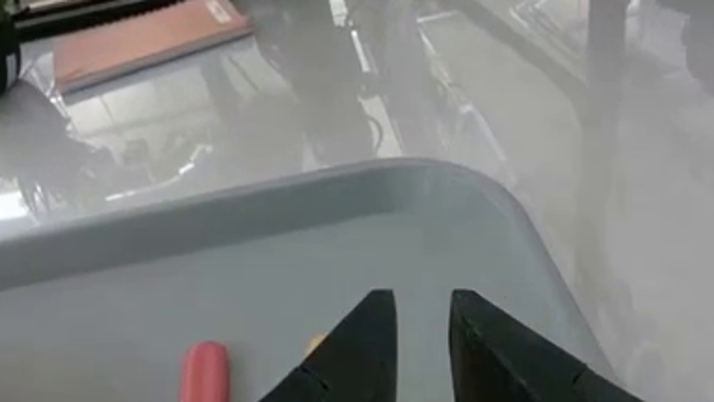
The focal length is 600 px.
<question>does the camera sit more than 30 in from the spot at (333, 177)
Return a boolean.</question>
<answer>false</answer>
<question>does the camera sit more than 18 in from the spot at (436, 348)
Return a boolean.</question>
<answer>false</answer>
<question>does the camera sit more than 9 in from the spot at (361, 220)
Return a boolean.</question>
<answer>true</answer>
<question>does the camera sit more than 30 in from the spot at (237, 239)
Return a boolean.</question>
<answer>false</answer>
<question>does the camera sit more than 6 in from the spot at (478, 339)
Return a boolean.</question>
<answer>false</answer>
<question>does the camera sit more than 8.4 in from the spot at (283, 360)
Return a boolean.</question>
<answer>true</answer>
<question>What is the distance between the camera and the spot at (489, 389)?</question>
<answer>It's about 3.1 in away.</answer>
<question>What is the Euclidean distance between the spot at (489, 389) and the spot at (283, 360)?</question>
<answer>~9.3 in</answer>
